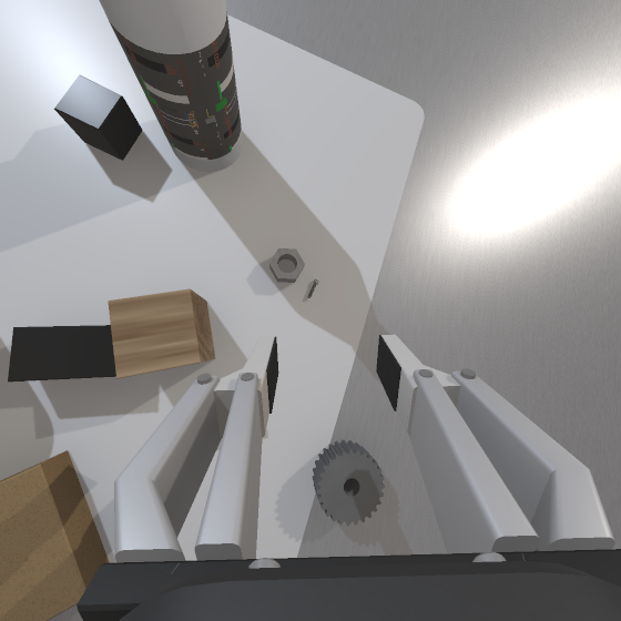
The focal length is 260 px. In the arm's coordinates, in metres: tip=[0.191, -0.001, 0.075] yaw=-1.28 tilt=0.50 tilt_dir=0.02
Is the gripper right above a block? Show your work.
Block: pixel (160, 332)
Spot straight below the gripper: (303, 350)
Offset right in the picture: about -0.096 m
Offset up in the picture: about 0.014 m
Picture right, in the arm's axes = (cos(yaw), sin(yaw)) = (cos(-1.28), sin(-1.28)) = (0.287, -0.958)
Picture up, in the arm's axes = (-sin(yaw), cos(yaw)) = (0.958, 0.287)
Move = offset right * picture right + offset up * picture up = -0.096 * (0.287, -0.958) + 0.014 * (0.958, 0.287) = (-0.014, 0.096) m
Goal = tip + move = (0.191, -0.001) + (-0.014, 0.096) = (0.177, 0.095) m
Length of the move = sqrt((-0.014)^2 + 0.096^2) = 0.097 m
Lined up (within 0.02 m)? 0.097 >= 0.02, so no
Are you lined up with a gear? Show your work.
Gear: pixel (355, 491)
Spot straight below the gripper: (303, 350)
Offset right in the picture: about 0.036 m
Offset up in the picture: about -0.105 m
Picture right, in the arm's axes = (cos(yaw), sin(yaw)) = (cos(-1.28), sin(-1.28)) = (0.287, -0.958)
Picture up, in the arm's axes = (-sin(yaw), cos(yaw)) = (0.958, 0.287)
Move = offset right * picture right + offset up * picture up = 0.036 * (0.287, -0.958) + (-0.105) * (0.958, 0.287) = (-0.090, -0.065) m
Goal = tip + move = (0.191, -0.001) + (-0.090, -0.065) = (0.101, -0.066) m
Length of the move = sqrt((-0.090)^2 + (-0.065)^2) = 0.111 m
Lined up (within 0.02 m)? 0.111 >= 0.02, so no
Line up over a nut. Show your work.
Nut: pixel (289, 256)
Spot straight below the gripper: (303, 350)
Offset right in the picture: about -0.012 m
Offset up in the picture: about 0.079 m
Picture right, in the arm's axes = (cos(yaw), sin(yaw)) = (cos(-1.28), sin(-1.28)) = (0.287, -0.958)
Picture up, in the arm's axes = (-sin(yaw), cos(yaw)) = (0.958, 0.287)
Move = offset right * picture right + offset up * picture up = -0.012 * (0.287, -0.958) + 0.079 * (0.958, 0.287) = (0.072, 0.034) m
Goal = tip + move = (0.191, -0.001) + (0.072, 0.034) = (0.263, 0.033) m
Length of the move = sqrt(0.072^2 + 0.034^2) = 0.080 m
Lined up before moving (within 0.02 m)? 0.080 >= 0.02, so no
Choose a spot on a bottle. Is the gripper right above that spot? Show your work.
Bottle: pixel (184, 73)
Spot straight below the gripper: (303, 350)
Offset right in the picture: about -0.077 m
Offset up in the picture: about 0.158 m
Picture right, in the arm's axes = (cos(yaw), sin(yaw)) = (cos(-1.28), sin(-1.28)) = (0.287, -0.958)
Picture up, in the arm's axes = (-sin(yaw), cos(yaw)) = (0.958, 0.287)
Move = offset right * picture right + offset up * picture up = -0.077 * (0.287, -0.958) + 0.158 * (0.958, 0.287) = (0.129, 0.119) m
Goal = tip + move = (0.191, -0.001) + (0.129, 0.119) = (0.320, 0.118) m
Length of the move = sqrt(0.129^2 + 0.119^2) = 0.176 m
Lined up (within 0.02 m)? 0.176 >= 0.02, so no
